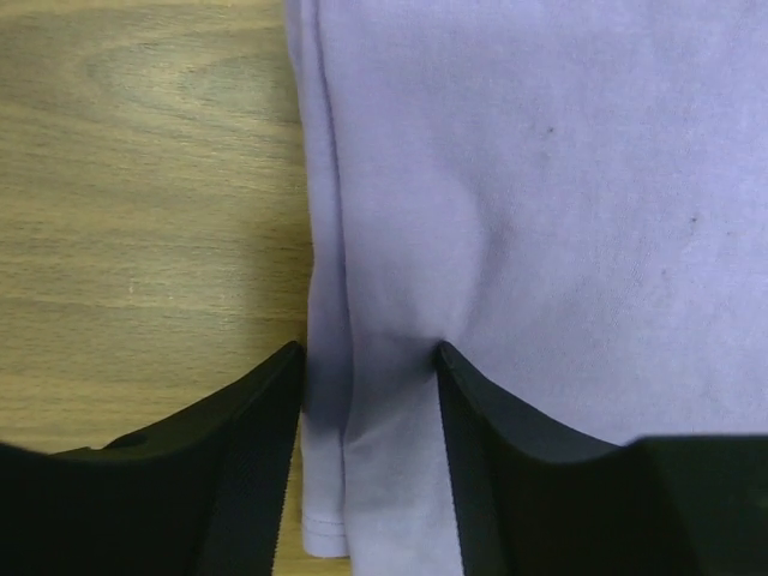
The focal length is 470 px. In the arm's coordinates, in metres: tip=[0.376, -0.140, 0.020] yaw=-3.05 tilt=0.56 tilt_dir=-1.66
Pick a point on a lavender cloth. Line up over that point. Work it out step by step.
Lavender cloth: pixel (537, 171)
Where the gripper would land: (367, 352)
Error right in the picture: about 0.045 m
Error up in the picture: about 0.057 m
Picture right, in the arm's axes = (cos(yaw), sin(yaw)) = (cos(-3.05), sin(-3.05)) = (-0.996, -0.091)
Picture up, in the arm's axes = (-sin(yaw), cos(yaw)) = (0.091, -0.996)
Move = error right * picture right + error up * picture up = 0.045 * (-0.996, -0.091) + 0.057 * (0.091, -0.996) = (-0.040, -0.061) m
New position = tip + move = (0.376, -0.140) + (-0.040, -0.061) = (0.336, -0.201) m
Length of the move = sqrt((-0.040)^2 + (-0.061)^2) = 0.073 m
Lined up before the move (within 0.02 m)? 0.073 >= 0.02, so no
